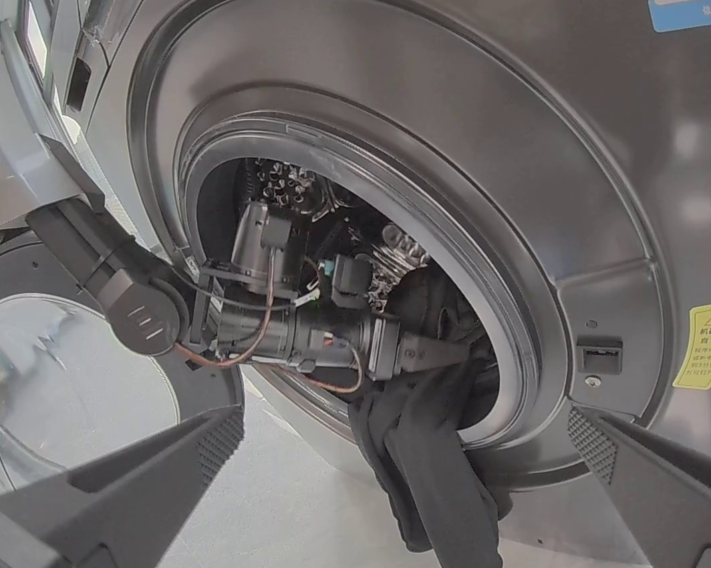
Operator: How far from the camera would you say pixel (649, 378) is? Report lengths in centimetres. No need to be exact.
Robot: 13
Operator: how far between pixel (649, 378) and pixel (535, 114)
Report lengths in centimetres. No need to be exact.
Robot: 13
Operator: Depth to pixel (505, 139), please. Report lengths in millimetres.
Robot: 102
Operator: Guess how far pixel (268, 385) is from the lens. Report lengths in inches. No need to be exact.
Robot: 19
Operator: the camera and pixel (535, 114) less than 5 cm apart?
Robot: nope
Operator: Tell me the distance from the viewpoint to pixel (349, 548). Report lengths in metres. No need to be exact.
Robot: 0.53
